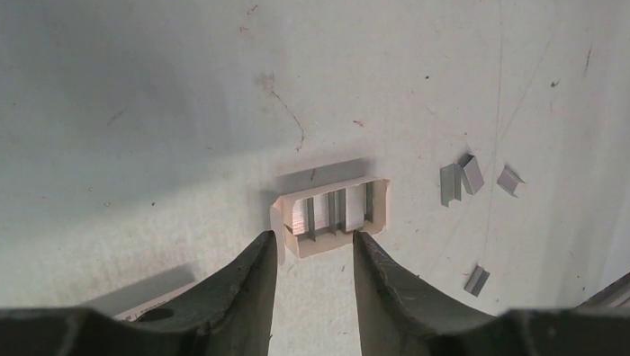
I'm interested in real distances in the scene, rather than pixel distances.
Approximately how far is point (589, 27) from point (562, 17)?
4.1cm

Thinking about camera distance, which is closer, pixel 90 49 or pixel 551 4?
pixel 90 49

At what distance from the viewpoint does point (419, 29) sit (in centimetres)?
21.3

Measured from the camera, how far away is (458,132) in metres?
0.25

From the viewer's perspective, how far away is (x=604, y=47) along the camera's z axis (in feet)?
1.04

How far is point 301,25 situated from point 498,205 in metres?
0.21

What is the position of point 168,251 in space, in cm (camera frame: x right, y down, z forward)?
(-6.4, 3.2, 16.9)

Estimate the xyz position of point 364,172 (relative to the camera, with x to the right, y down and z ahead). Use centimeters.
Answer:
(2.7, -0.3, 21.6)

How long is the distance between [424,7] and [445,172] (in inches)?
3.98

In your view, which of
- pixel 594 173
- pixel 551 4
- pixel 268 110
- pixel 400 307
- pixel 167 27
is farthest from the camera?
pixel 594 173

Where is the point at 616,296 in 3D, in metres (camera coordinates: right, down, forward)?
(0.388, 0.152, 0.483)

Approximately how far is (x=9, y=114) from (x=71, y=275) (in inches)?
2.50

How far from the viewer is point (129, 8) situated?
14.1 cm

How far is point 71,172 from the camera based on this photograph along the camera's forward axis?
0.14 m

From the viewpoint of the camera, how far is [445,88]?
0.769 ft

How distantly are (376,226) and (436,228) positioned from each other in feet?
0.21

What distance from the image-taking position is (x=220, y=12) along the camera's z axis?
157mm

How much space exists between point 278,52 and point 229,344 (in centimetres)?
13.6

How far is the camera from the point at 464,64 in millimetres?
238

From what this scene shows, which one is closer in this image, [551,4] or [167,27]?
[167,27]

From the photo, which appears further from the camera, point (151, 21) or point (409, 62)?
point (409, 62)

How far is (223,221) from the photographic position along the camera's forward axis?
17.9cm

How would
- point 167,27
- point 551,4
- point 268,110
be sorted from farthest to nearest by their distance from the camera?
point 551,4, point 268,110, point 167,27
